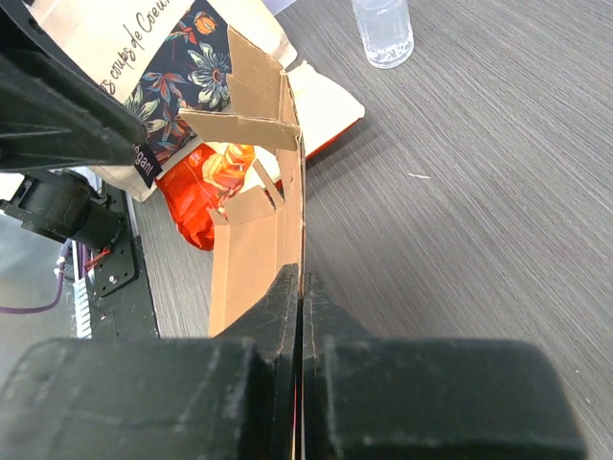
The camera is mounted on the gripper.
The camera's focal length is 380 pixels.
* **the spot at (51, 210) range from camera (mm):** 454
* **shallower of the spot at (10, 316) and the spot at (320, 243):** spot at (320, 243)
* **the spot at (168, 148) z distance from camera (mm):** 536
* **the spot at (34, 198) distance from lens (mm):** 444
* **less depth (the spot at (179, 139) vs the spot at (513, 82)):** spot at (513, 82)
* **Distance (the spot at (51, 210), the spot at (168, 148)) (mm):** 168
